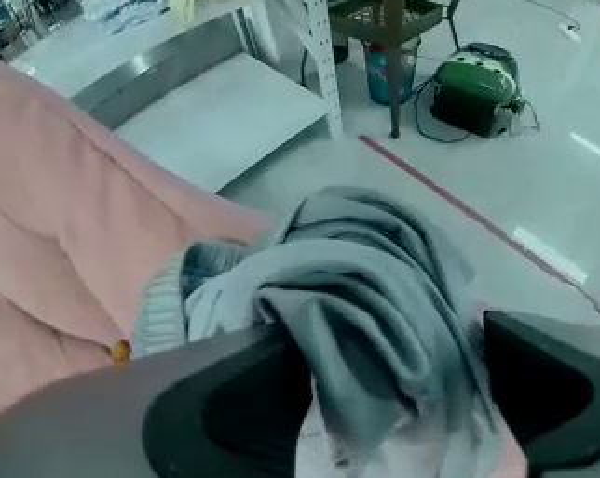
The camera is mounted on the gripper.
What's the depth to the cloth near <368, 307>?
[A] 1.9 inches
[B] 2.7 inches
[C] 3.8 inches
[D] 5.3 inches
[C] 3.8 inches

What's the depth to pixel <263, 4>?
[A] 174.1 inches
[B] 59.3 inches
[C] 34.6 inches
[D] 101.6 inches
[C] 34.6 inches

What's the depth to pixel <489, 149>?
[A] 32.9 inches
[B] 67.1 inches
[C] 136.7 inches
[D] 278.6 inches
[A] 32.9 inches

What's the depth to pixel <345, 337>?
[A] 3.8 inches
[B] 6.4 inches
[A] 3.8 inches

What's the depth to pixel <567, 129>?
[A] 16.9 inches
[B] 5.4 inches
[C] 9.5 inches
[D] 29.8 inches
[D] 29.8 inches

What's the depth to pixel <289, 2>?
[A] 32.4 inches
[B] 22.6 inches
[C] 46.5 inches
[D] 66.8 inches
[A] 32.4 inches

